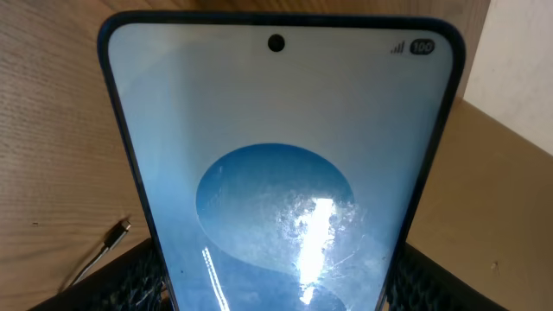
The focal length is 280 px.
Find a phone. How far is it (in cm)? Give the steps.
Position in the image: (281, 109)
Edges: (129, 160), (429, 166)
Size in the image = sqrt((429 - 129)**2 + (166 - 160)**2) = 300 px
True size ~ 7.7 cm
Depth = focal length * true size / size in the image = 280 * 7.7 / 300 = 7.2 cm
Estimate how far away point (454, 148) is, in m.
0.81
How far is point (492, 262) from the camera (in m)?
0.71
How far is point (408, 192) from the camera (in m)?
0.07
